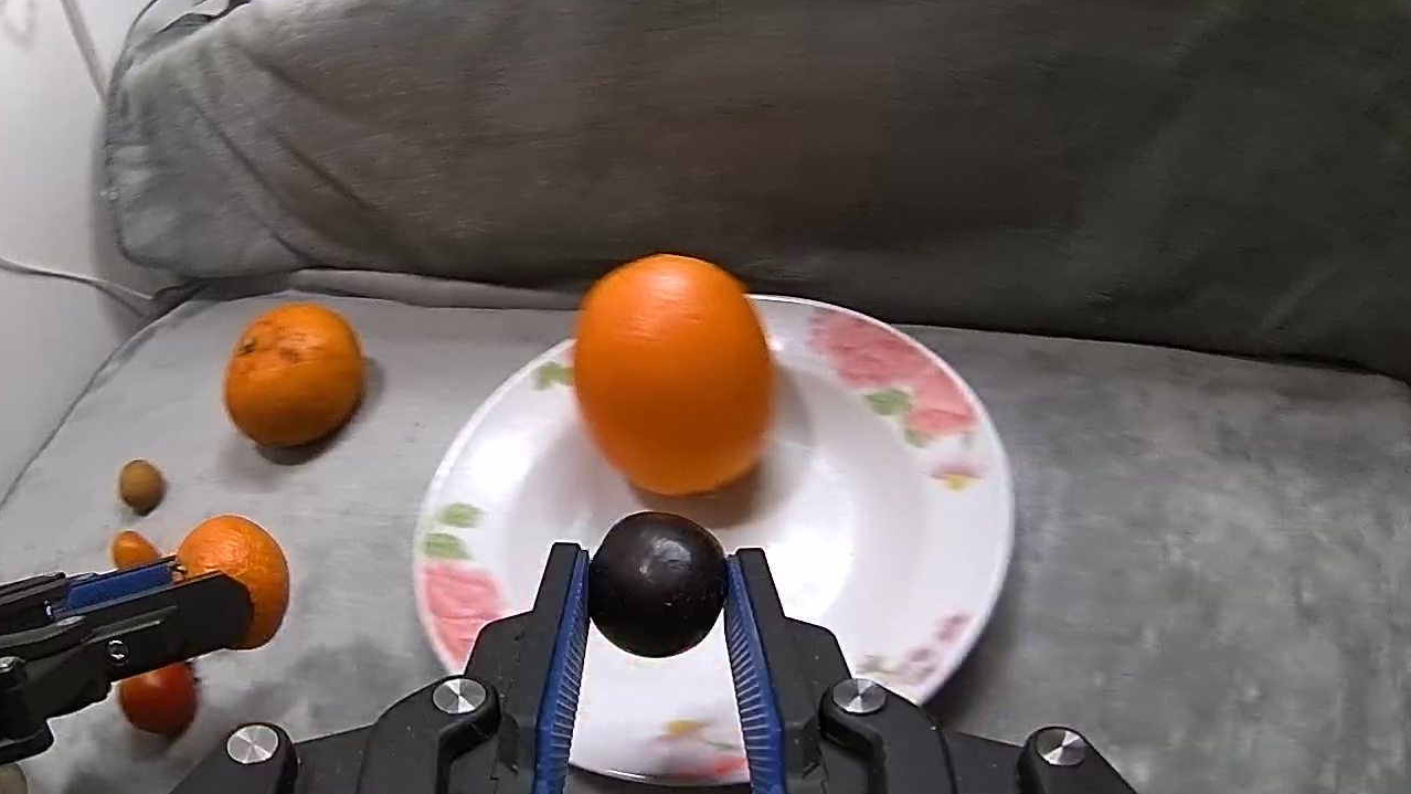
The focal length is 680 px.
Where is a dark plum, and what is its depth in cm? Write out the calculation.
Pixel: (658, 600)
Edge pixels: (622, 649), (690, 521)
Apparent size = √((690 − 622)² + (649 − 521)²) = 145 px
Real size ≈ 2.6 cm
Distance = focal length × real size / apparent size = 680 × 2.6 / 145 = 12.2 cm
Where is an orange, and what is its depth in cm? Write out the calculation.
Pixel: (676, 389)
Edge pixels: (572, 376), (776, 376)
Apparent size = 776 − 572 = 204 px
Real size ≈ 6.3 cm
Distance = focal length × real size / apparent size = 680 × 6.3 / 204 = 21.0 cm
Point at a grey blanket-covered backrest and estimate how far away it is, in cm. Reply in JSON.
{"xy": [807, 86], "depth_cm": 21.8}
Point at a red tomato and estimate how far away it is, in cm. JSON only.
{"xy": [159, 696], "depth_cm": 18.0}
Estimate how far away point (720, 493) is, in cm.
22.6
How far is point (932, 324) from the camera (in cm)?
27.0
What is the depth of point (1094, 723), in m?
0.140
